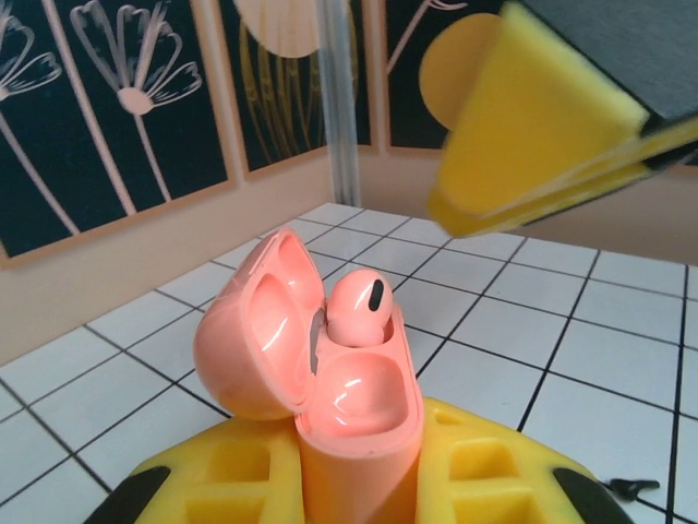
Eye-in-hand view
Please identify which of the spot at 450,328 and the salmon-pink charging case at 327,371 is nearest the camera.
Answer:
the salmon-pink charging case at 327,371
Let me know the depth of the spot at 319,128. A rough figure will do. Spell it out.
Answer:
eight hundred twenty-three millimetres
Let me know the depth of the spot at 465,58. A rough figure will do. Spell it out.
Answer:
six hundred seventy-five millimetres
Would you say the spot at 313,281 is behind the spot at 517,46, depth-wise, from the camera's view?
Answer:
yep
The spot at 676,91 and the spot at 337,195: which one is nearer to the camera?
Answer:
the spot at 676,91
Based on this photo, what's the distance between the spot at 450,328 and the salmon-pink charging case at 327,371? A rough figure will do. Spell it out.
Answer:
four hundred thirteen millimetres
